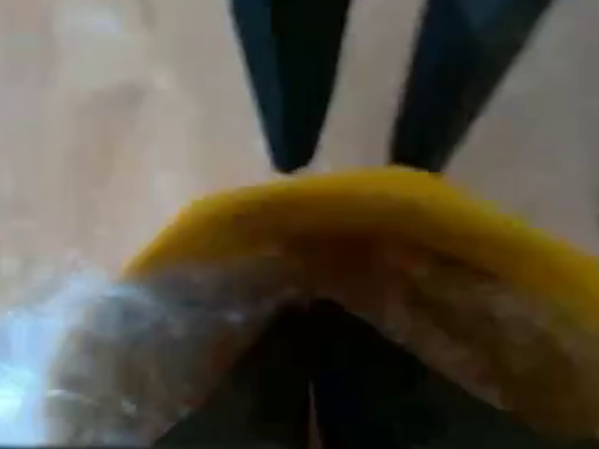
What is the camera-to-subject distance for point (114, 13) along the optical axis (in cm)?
20.4

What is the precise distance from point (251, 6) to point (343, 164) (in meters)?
0.08

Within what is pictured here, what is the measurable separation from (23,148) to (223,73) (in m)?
0.09

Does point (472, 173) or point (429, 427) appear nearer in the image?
point (429, 427)

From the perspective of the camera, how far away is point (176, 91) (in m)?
0.19

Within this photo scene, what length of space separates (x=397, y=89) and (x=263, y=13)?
0.08 m

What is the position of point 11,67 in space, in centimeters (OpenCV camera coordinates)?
(-11.4, -6.2, 21.5)

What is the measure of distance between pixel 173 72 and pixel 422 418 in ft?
0.53

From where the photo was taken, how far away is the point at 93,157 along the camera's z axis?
7.78 inches

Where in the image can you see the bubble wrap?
[140, 340]

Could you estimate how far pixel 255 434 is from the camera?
58 millimetres

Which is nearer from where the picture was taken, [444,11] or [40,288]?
[444,11]

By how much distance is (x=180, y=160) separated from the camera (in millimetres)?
187

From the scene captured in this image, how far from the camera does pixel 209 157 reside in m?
0.18

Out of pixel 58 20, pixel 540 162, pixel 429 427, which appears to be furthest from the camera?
pixel 58 20

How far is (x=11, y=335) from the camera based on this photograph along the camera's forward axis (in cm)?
19.6

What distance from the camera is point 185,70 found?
192 mm

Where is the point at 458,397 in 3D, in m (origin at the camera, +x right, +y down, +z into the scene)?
(0.019, 0.021, 0.068)
